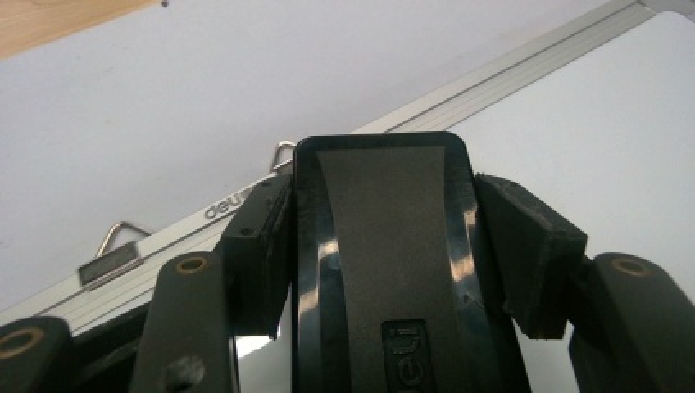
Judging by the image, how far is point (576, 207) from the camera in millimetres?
126

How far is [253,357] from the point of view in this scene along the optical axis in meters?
0.098

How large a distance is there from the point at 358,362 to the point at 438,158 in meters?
0.056

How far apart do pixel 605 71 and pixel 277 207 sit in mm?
156

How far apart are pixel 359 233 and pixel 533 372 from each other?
0.204ft

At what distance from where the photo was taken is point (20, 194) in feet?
0.469

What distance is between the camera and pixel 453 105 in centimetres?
14.3

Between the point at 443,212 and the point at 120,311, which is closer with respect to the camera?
the point at 443,212

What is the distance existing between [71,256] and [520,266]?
0.148m

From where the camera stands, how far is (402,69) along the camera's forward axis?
0.165 metres

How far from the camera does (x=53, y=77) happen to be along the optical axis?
0.567ft

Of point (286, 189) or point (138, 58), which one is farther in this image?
point (138, 58)

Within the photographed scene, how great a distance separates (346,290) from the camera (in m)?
0.076

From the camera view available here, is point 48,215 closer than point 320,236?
No

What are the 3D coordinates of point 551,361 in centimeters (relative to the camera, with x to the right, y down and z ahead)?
(5.5, 4.4, 9.5)

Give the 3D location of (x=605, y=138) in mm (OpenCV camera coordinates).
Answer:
(101, -23, 139)

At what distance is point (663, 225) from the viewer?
12.3 centimetres

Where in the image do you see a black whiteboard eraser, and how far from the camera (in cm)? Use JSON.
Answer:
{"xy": [386, 262], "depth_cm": 8.0}
